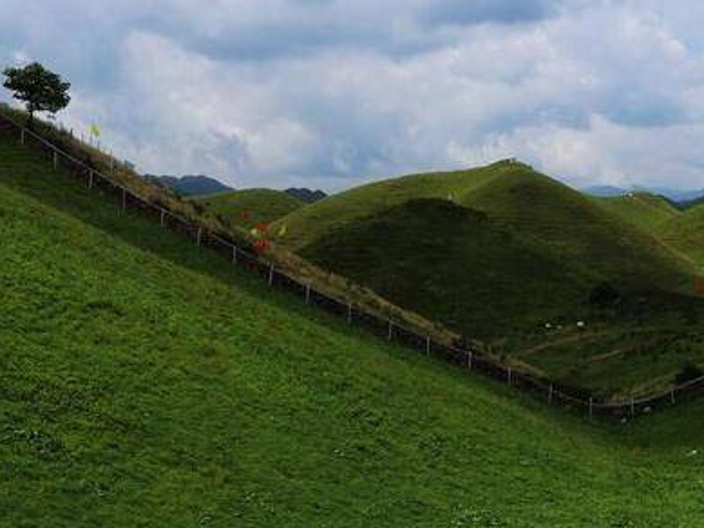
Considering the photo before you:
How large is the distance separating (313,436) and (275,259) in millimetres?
32509

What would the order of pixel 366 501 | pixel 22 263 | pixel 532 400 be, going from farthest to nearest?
pixel 532 400 > pixel 22 263 > pixel 366 501

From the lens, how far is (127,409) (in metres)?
33.1

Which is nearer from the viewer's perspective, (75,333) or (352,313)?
(75,333)

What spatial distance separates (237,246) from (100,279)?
2116 cm

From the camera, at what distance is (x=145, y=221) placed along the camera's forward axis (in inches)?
2549

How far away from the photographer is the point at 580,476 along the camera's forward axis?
41.6m

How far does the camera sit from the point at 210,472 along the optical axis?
30732 millimetres

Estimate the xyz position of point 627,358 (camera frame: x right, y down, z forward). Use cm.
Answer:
(2437, 842, 7795)

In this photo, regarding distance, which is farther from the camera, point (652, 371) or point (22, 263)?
point (652, 371)

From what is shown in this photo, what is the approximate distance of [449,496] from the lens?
34.5m

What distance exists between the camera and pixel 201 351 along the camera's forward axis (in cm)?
4131

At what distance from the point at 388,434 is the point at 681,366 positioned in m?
39.5

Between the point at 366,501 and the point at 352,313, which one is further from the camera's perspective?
the point at 352,313

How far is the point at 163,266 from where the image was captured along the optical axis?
5255 cm

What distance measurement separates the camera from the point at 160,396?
35.1 metres

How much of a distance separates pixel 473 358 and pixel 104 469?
39373 mm

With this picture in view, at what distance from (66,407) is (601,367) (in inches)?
2230

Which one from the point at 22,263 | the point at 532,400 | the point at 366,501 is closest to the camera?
the point at 366,501

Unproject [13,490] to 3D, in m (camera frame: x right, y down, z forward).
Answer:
(-9.75, 6.54, 25.56)

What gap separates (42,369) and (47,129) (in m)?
46.0

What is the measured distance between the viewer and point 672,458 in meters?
50.2

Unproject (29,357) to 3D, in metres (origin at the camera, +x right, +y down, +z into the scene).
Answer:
(-12.21, 3.53, 33.57)
